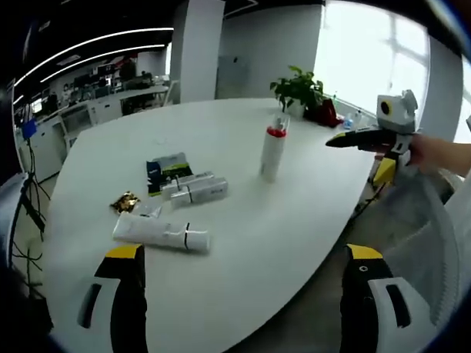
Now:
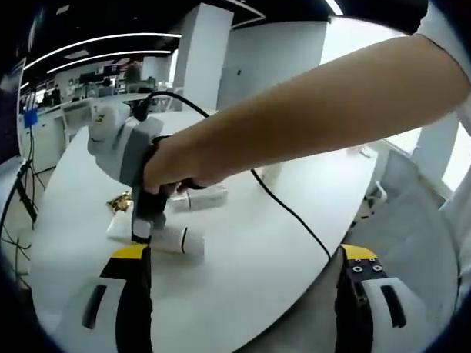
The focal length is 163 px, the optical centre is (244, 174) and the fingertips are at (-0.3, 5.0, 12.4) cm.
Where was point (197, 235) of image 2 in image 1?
[199, 230]
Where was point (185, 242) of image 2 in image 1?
[188, 238]
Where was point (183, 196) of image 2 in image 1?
[184, 191]
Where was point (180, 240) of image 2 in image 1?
[183, 236]
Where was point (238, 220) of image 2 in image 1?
[240, 212]
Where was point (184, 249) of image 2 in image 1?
[187, 245]
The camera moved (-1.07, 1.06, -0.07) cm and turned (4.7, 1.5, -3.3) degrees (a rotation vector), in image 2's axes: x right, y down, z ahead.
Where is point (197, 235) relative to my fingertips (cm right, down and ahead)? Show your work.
In image 1: (199, 230)
Lens distortion: small
Corrected for the turn = (199, 230) rotated by (-4.7, -1.5, 3.3) degrees = (189, 243)
Disparity in x = 189 - 197 = -8 px, too small to triangulate
Estimated depth ~ 23.3 cm
Right of the camera ~ -7.3 cm
Down from the camera ~ 9.5 cm
From the fingertips = (right, down, depth) - fingertips = (-7.3, 9.5, 23.3) - (-0.3, 5.0, 12.4) = (-7.0, 4.5, 10.9) cm
Would closing now pinch that exact spot? no
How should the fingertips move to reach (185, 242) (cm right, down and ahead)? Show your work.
In image 1: (188, 238)
Lens distortion: too large to triangulate
Estimated depth ~ 21.5 cm
Right of the camera ~ -8.6 cm
Down from the camera ~ 10.1 cm
From the fingertips = (right, down, depth) - fingertips = (-8.6, 10.1, 21.5) - (-0.3, 5.0, 12.4) = (-8.3, 5.1, 9.1) cm
Would closing now pinch that exact spot? no
